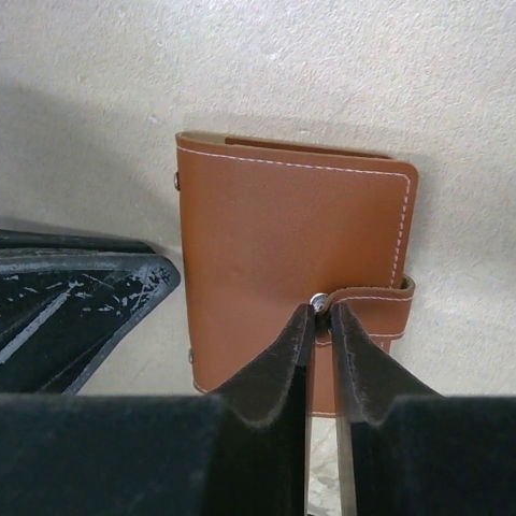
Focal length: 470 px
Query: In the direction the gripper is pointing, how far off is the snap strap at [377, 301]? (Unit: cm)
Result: 0.7
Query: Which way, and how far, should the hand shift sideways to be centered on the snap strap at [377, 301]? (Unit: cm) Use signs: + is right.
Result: +1.8
